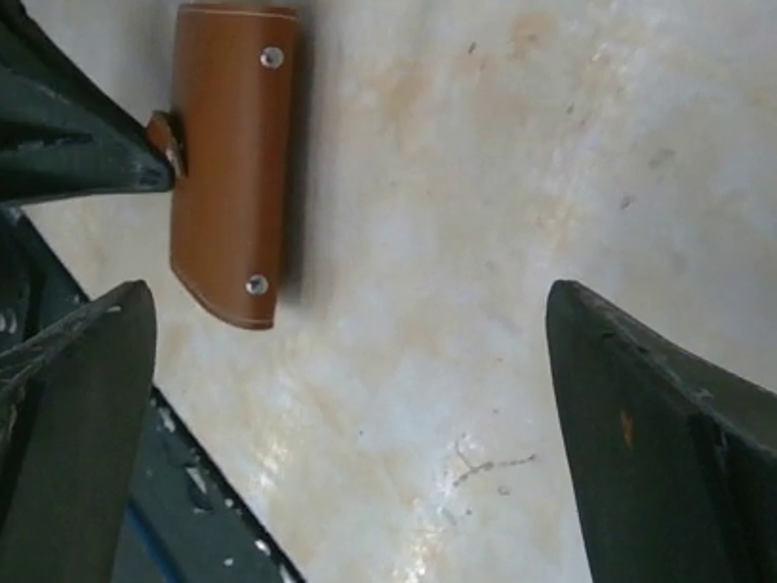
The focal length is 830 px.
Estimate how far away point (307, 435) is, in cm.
28.8
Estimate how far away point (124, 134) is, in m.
0.302
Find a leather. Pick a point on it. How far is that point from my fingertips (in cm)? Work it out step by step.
Where the fingertips would meet: at (351, 298), depth ~ 14.9 cm
Leather: at (219, 136), depth ~ 27.4 cm
Forward = object depth - fingertip depth = 27.4 - 14.9 = 12.5 cm
Right of the fingertips ~ -4.7 cm
Down from the fingertips ~ -3.7 cm
Total distance = sqrt(forward**2 + right**2 + down**2) = sqrt(12.5**2 + (-4.7)**2 + (-3.7)**2) = 13.9 cm
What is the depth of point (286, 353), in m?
0.294
